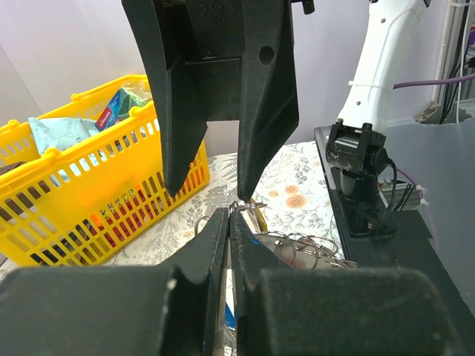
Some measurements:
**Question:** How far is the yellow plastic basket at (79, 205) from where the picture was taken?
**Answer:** 47.8 centimeters

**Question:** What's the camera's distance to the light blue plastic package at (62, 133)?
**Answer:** 64.7 centimeters

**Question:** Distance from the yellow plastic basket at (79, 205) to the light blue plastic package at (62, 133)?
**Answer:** 25.7 centimeters

